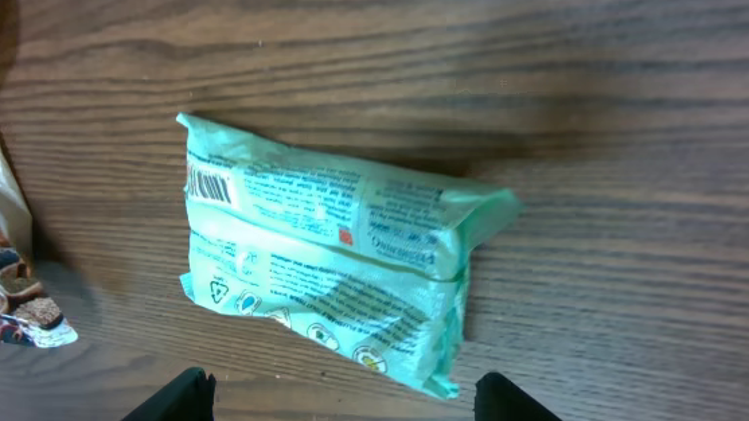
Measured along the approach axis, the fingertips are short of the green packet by 2.2 inches.
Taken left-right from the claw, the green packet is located 0.3 inches to the left.
